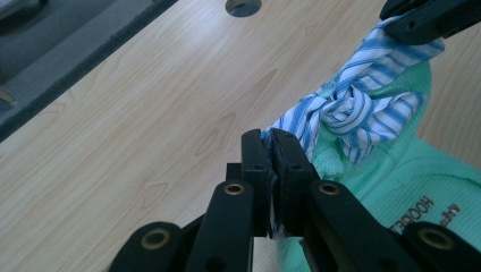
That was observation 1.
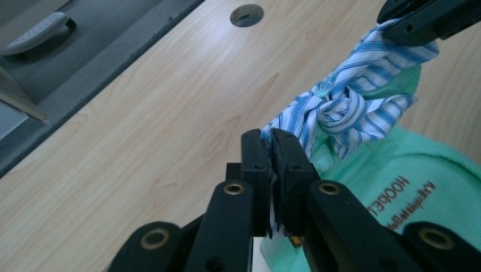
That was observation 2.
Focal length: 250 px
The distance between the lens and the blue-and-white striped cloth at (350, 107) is 4 inches.
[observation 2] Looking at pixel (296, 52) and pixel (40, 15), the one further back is pixel (40, 15).
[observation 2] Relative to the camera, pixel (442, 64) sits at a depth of 10 inches.
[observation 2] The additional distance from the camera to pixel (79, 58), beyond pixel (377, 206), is 42 inches.
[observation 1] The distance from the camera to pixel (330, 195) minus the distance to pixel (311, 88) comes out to -8 inches.
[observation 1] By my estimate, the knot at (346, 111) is 4 inches from the camera.
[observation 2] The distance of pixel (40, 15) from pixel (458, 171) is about 53 inches.
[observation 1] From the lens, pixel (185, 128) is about 10 inches away.
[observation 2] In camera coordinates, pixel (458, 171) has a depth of 8 inches.
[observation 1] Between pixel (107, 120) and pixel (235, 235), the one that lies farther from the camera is pixel (107, 120).
